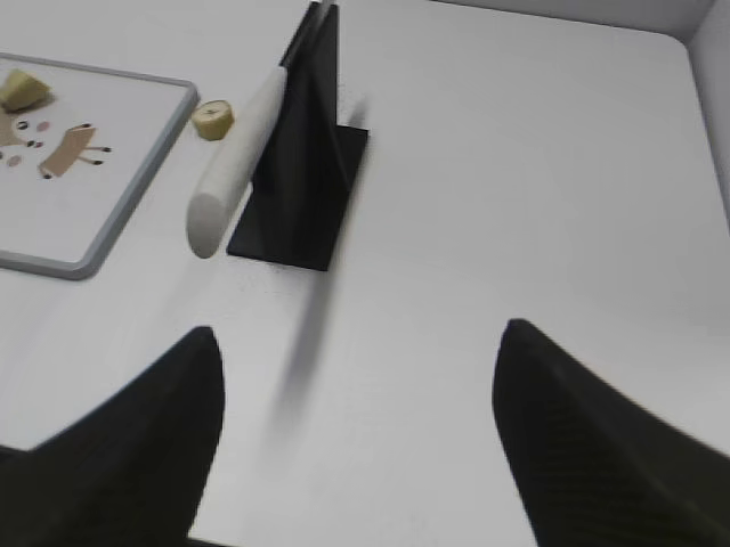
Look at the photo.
how far away is pixel column 702, row 88 from the camera in this shot
I need it in centimetres. Number only.
57.2
how far away is pixel column 46, row 72 from the camera in this shot
I need it in centimetres. Number only.
52.8
how far away is pixel column 259, row 217 from the camera in this shot
I need it in centimetres. Number only.
37.5
how far away is pixel column 16, row 174 from the camera in this shot
I need it in centimetres. Number only.
45.0
how far away is pixel column 366, row 150 from the camera in this shot
I need it in centimetres. Number only.
49.2
how far away is pixel column 131, row 458 from the camera in this shot
I need it in centimetres. Number only.
7.5
Say the depth of pixel column 1, row 285. I need it in centimetres. Number only.
39.5
